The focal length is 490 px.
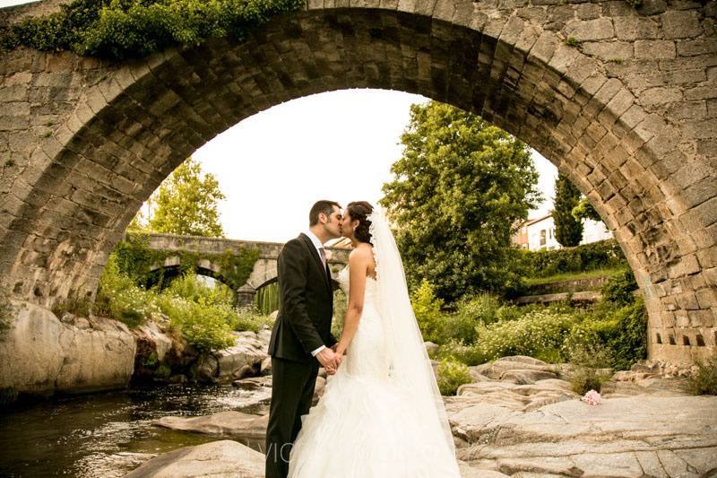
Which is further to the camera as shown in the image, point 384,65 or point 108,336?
point 108,336

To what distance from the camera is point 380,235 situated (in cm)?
373

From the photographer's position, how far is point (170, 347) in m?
10.4

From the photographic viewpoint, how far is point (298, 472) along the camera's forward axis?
2982 mm

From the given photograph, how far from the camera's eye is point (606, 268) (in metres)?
18.0

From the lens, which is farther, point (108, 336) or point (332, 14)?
point (108, 336)

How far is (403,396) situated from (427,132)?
1752 centimetres

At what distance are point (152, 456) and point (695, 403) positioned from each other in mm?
5147

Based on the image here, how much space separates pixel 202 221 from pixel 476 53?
24.9 metres

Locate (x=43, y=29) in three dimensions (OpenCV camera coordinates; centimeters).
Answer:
(-468, -312, 727)

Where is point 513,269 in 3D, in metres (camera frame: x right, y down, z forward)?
(5.96, 1.18, 18.86)

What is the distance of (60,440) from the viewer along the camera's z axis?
17.3ft

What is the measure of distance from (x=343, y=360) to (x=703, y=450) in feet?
8.50

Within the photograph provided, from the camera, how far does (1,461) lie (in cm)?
447

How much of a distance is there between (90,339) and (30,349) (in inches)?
44.7

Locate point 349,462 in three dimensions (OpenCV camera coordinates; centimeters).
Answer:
(-5, 132, 290)

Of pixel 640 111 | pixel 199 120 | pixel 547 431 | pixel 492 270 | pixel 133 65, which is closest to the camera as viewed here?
pixel 547 431

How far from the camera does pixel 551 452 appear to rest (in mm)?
3758

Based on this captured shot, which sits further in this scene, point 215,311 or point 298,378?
point 215,311

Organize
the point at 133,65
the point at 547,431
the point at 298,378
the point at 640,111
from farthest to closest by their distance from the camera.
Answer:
the point at 133,65 > the point at 640,111 > the point at 547,431 > the point at 298,378

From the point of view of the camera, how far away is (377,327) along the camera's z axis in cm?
351

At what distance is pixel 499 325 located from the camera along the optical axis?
13.1 metres

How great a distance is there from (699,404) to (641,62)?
362 centimetres
